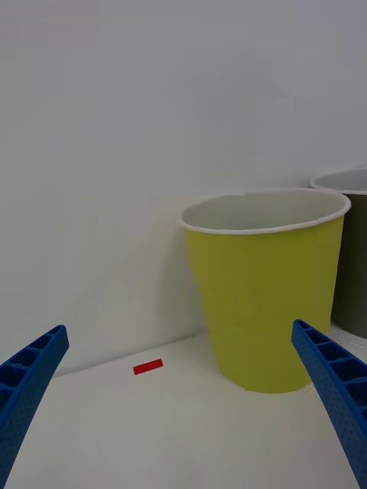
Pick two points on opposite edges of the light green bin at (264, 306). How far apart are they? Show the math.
Actual span ≈ 28.5 cm
Edges: (263, 192), (282, 392)
Span in pixels = sqrt((282 - 263)^2 + (392 - 192)^2) = 201 px
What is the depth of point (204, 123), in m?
0.430
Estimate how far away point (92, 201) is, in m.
0.415
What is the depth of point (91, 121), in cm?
38.7
